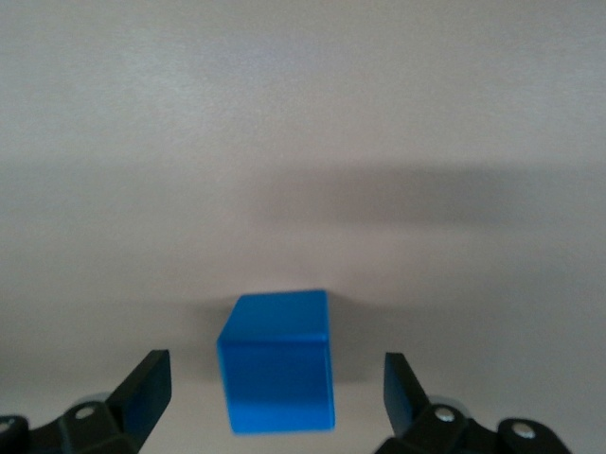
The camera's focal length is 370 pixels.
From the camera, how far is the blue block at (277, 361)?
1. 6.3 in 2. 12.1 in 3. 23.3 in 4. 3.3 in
1
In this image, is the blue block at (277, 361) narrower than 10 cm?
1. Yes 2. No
1
